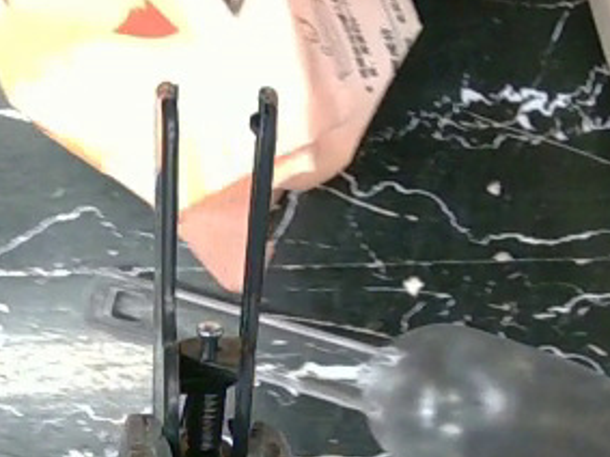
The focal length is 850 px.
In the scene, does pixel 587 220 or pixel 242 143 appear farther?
pixel 587 220

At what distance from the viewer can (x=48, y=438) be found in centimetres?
32.7

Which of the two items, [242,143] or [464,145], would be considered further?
[464,145]

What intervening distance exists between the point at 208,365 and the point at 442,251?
21.9 cm

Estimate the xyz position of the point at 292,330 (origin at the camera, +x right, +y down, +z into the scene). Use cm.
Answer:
(-0.5, 4.1, 33.3)

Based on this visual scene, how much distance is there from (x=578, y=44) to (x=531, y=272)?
90 millimetres

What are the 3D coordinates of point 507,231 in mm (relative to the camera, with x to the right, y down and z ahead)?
(78, 2, 340)

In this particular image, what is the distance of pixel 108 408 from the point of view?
1.080 feet

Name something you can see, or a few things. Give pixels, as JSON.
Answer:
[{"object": "clear plastic scoop", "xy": [514, 412]}]

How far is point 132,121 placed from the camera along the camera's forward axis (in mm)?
221

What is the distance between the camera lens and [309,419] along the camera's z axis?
1.088ft

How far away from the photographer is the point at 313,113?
184 mm

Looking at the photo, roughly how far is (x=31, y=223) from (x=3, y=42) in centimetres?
9.3

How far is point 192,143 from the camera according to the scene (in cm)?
20.7

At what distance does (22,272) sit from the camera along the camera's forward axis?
1.088 ft

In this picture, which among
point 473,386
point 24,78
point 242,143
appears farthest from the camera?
point 473,386

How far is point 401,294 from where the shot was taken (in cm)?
33.7

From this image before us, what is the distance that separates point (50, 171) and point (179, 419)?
22.7cm
